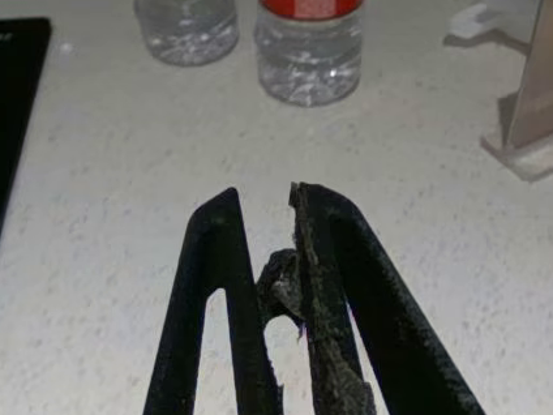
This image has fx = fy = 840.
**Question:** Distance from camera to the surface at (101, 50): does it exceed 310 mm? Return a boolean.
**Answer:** true

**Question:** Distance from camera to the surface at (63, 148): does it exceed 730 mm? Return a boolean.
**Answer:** false

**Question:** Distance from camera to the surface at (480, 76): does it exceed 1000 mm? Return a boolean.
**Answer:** false

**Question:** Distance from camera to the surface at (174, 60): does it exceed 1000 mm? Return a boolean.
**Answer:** false

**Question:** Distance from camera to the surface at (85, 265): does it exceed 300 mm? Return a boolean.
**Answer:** true

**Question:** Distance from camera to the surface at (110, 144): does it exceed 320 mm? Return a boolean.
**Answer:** true

